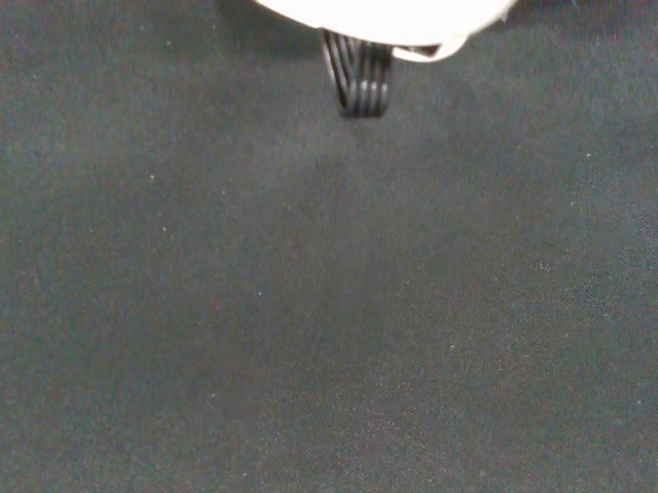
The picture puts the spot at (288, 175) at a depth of 8.2in.
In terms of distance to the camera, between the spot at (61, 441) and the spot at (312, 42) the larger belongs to the spot at (312, 42).
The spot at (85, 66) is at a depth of 8.6in.
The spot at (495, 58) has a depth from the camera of 8.7in.
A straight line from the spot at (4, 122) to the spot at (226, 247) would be 3.4in long.
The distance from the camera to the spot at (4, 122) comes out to 8.3in.
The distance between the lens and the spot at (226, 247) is 7.9in.
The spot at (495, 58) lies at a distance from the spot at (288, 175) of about 3.3in.
